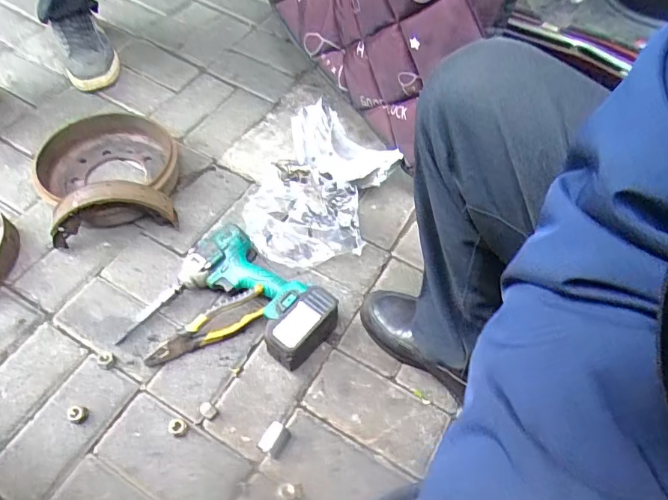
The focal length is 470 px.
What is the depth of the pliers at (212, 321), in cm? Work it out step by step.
Edges: (144, 363), (265, 302)
Real span across the view ≈ 20.2 cm
Apparent span = √((265 - 144)² + (363 - 302)²) = 136 px
Distance from the camera = focal length · real span / apparent span = 470 · 20.2 / 136 = 69.8 cm
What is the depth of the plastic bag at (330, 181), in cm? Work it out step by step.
Edges: (336, 111), (261, 254)
Real span across the view ≈ 29.3 cm
Apparent span = √((336 - 261)² + (254 - 111)²) = 161 px
Distance from the camera = focal length · real span / apparent span = 470 · 29.3 / 161 = 85.5 cm
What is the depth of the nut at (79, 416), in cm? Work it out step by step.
Edges: (66, 414), (89, 414)
Real span across the view ≈ 3.1 cm
Apparent span = 89 - 66 = 23 px
Distance from the camera = focal length · real span / apparent span = 470 · 3.1 / 23 = 63.3 cm
